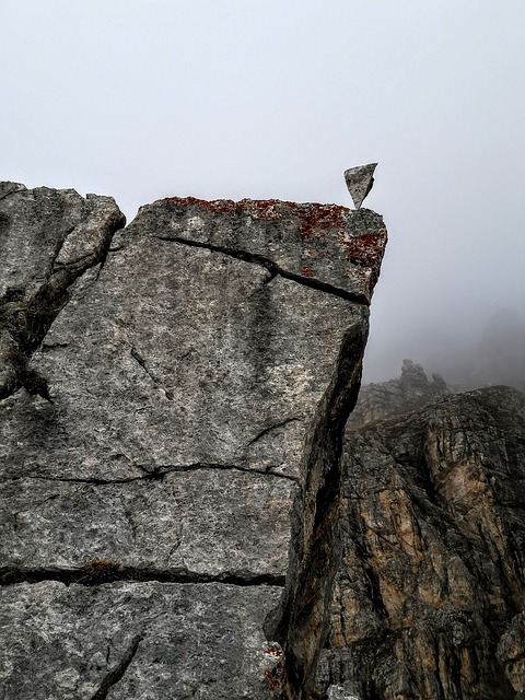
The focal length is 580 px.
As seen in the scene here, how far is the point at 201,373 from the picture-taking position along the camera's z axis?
7.52 metres

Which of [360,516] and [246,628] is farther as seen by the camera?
[360,516]

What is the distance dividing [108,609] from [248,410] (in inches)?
106

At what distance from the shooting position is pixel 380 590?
208 feet

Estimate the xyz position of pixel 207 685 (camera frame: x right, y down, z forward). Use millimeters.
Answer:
(-516, 3131, 5387)

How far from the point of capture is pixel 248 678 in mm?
5449

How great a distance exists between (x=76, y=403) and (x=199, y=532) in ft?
7.37

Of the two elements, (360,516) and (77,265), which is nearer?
(77,265)

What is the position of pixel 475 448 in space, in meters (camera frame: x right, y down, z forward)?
(27.90, 12.98, 75.62)

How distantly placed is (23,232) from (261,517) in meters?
5.64

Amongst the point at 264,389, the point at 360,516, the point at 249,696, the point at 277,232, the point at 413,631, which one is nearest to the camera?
the point at 249,696

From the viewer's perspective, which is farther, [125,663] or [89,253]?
[89,253]

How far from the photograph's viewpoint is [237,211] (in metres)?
8.97

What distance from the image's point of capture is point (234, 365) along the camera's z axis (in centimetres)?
757

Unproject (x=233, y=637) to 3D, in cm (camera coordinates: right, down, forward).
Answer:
(-28, 282, 566)

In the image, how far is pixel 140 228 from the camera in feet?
28.7

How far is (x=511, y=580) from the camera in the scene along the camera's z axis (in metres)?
63.8

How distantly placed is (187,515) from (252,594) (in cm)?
110

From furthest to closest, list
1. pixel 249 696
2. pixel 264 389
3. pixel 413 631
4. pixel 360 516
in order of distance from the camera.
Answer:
pixel 360 516 > pixel 413 631 > pixel 264 389 > pixel 249 696

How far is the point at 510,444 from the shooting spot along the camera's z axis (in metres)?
78.1

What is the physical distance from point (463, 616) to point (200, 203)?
61.6 m

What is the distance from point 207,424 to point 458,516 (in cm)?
7068

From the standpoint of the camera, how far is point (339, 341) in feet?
25.1
